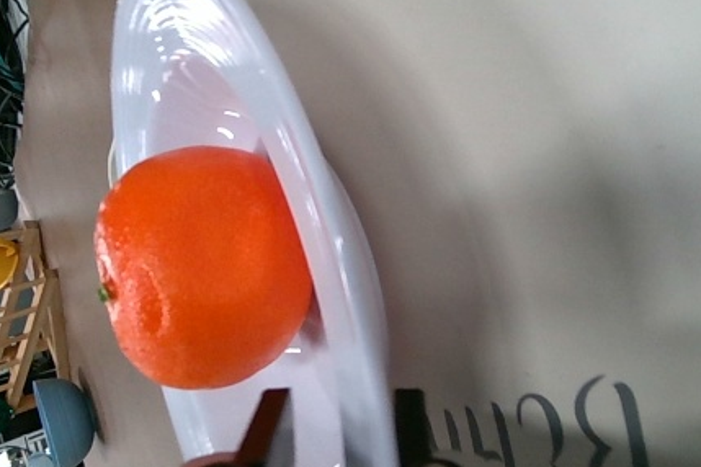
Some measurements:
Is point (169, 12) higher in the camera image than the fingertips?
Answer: yes
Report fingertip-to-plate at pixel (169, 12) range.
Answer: roughly 12.6 cm
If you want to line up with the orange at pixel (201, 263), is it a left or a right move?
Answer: left
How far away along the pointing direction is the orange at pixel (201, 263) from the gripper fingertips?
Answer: roughly 0.5 cm
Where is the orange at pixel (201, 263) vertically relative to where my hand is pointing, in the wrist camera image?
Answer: 4.1 cm up
